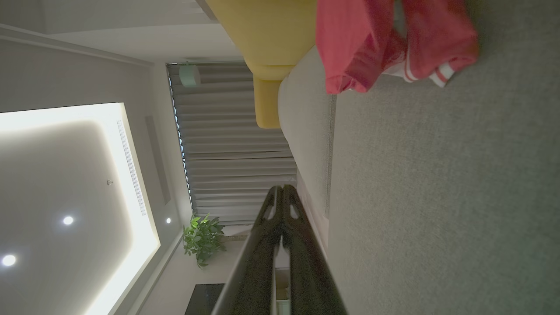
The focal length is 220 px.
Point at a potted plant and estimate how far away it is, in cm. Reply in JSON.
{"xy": [203, 233], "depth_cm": 298.9}
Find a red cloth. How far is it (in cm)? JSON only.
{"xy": [362, 47], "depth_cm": 21.5}
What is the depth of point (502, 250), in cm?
17.9
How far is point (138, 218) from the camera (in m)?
2.369
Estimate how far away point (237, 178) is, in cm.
302.5
